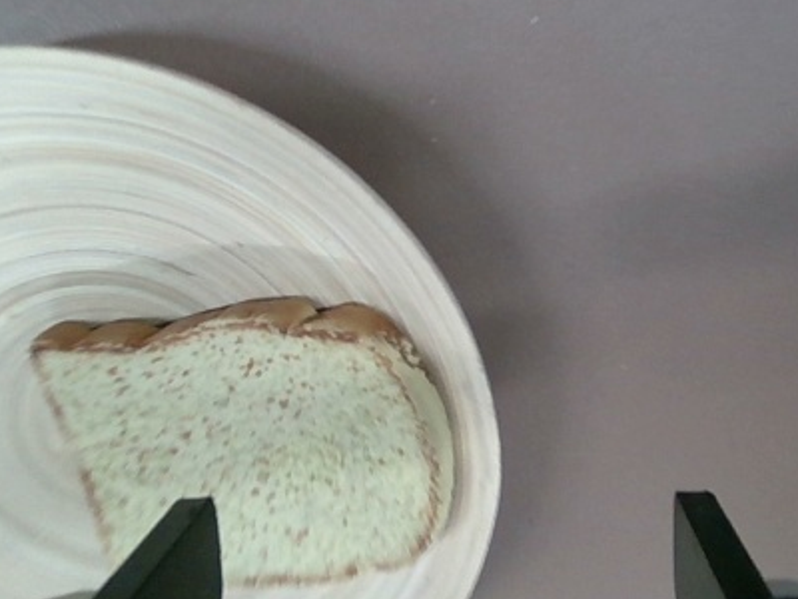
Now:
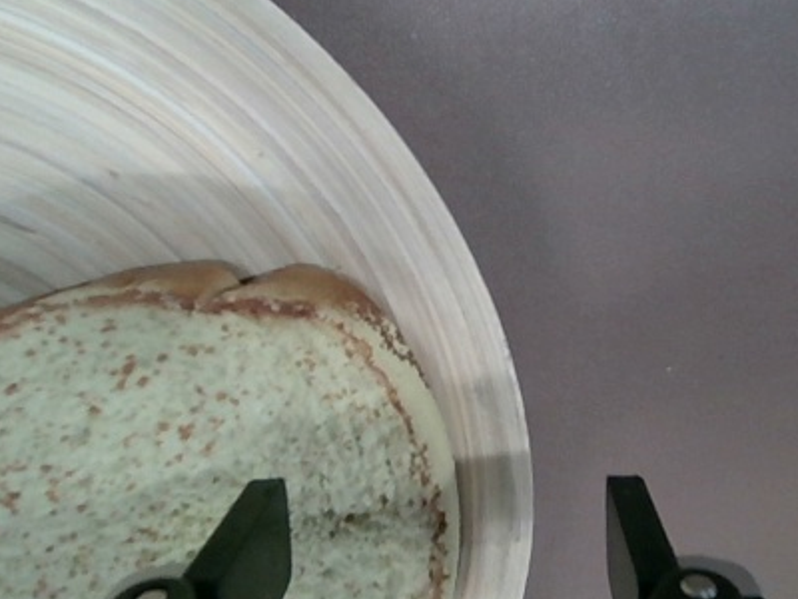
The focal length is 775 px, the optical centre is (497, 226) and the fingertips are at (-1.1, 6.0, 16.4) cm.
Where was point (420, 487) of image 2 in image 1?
[422, 446]
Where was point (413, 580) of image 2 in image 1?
[420, 501]
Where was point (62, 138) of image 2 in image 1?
[210, 224]
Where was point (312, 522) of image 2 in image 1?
[358, 461]
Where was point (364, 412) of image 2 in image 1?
[387, 399]
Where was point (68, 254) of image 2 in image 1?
[214, 289]
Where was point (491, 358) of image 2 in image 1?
[470, 368]
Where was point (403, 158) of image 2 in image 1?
[411, 249]
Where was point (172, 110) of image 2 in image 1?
[273, 211]
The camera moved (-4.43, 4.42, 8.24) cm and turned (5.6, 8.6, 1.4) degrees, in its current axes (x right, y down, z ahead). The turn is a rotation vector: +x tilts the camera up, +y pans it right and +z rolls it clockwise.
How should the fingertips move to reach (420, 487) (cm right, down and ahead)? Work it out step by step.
In image 1: (422, 446)
Lens distortion: small
Corrected for the turn = (422, 446) rotated by (-5.6, -8.6, -1.4) degrees = (304, 541)
Disparity in x = 304 − 420 = -116 px
Pixels from centre = 304 − 497 = -193 px
Depth = (focal length × move right − pixels from centre × move ahead) / disparity = (775 × (-4.43) − (-193) × 8.24) / (-116) = (-3433.25 − (-1590.32)) / (-116) = -1842.93 / (-116) = 15.9 cm
Right of the camera = (x − centre x) × depth / focal length = (420 − 497) × 15.9 / 775 = -1.6 cm
Down from the camera = (y − centre y) × depth / focal length = (487 − 226) × 15.9 / 775 = 5.4 cm
From the fingertips = (right, down, depth) − fingertips = (-1.6, 5.4, 15.9) − (-1.1, 6.0, 16.4) = (-0.5, -0.6, -0.5) cm
If I closed now, would that point be between the fingertips? yes
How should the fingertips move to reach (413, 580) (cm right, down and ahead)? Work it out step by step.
In image 1: (420, 501)
Lens distortion: small
Corrected for the turn = (420, 501) rotated by (-5.6, -8.6, -1.4) degrees = (302, 602)
Disparity in x = 302 − 413 = -111 px
Pixels from centre = 302 − 497 = -195 px
Depth = (focal length × move right − pixels from centre × move ahead) / disparity = (775 × (-4.43) − (-195) × 8.24) / (-111) = (-3433.25 − (-1606.8)) / (-111) = -1826.45 / (-111) = 16.5 cm
Right of the camera = (x − centre x) × depth / focal length = (413 − 497) × 16.5 / 775 = -1.8 cm
Down from the camera = (y − centre y) × depth / focal length = (580 − 226) × 16.5 / 775 = 7.5 cm
From the fingertips = (right, down, depth) − fingertips = (-1.8, 7.5, 16.5) − (-1.1, 6.0, 16.4) = (-0.7, 1.5, 0.1) cm
If I closed now, would that point be between the fingertips? maybe
